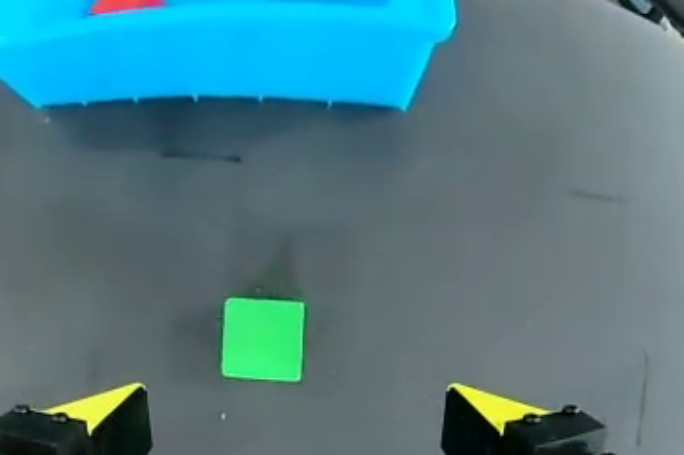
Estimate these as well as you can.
I'm about to grab the green cube. How wide is it? [centimetres] Number only.
2.9
What distance separates the green cube from the camera? [centimetres] Number only.
14.3
